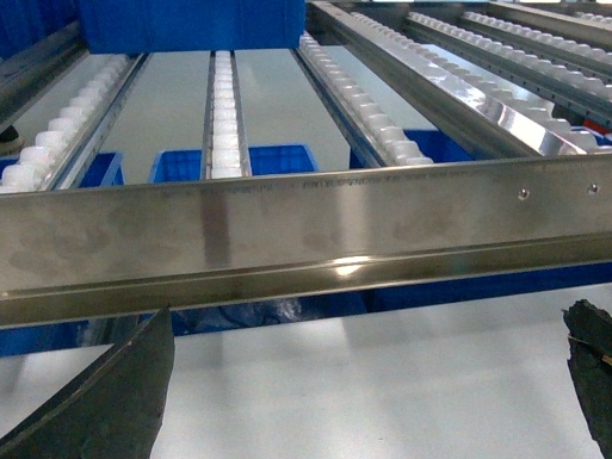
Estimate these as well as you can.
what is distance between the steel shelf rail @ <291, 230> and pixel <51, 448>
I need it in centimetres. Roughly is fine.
25 centimeters
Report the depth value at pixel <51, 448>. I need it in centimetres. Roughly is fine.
7 centimeters
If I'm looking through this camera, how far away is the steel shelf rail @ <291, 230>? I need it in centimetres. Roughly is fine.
31 centimeters
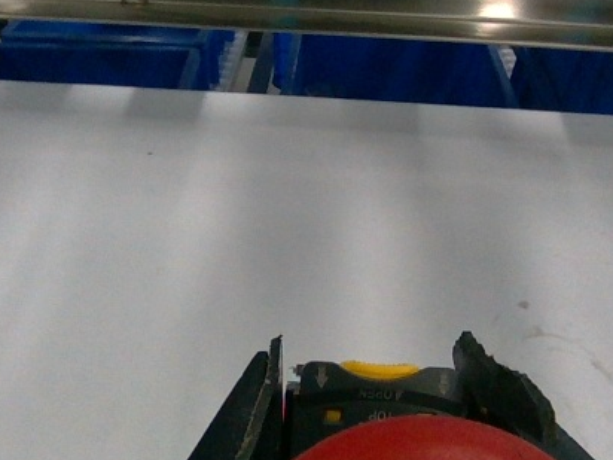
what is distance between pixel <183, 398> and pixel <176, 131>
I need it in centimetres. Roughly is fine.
20 centimeters
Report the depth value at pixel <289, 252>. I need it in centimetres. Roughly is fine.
36 centimeters
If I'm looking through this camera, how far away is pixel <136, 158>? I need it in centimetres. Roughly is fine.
41 centimeters
